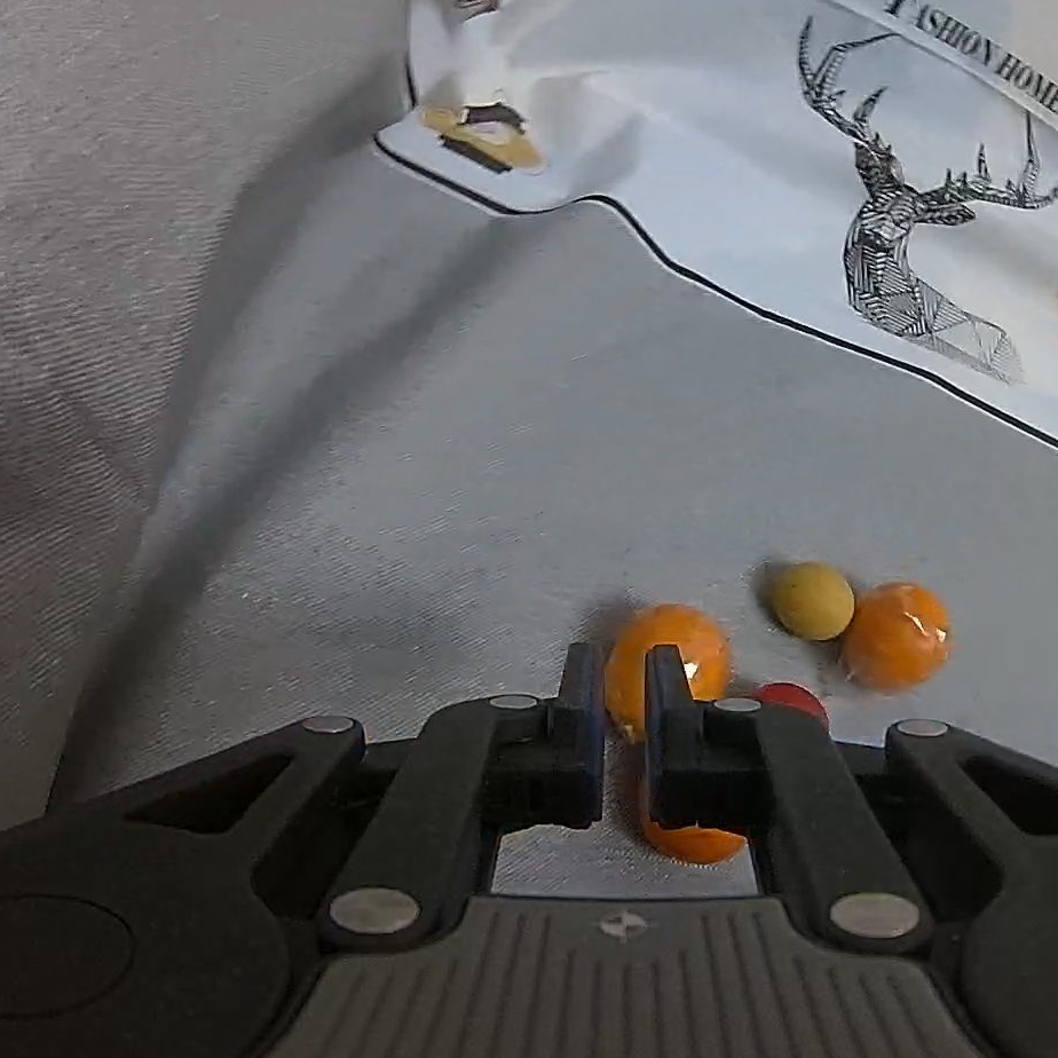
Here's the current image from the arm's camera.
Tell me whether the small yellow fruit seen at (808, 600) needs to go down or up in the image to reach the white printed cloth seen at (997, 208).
Up.
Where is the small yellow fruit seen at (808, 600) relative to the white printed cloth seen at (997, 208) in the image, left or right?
Left.
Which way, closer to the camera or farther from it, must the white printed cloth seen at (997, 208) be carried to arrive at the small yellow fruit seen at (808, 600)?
Closer.
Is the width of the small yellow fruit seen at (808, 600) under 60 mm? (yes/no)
Yes.
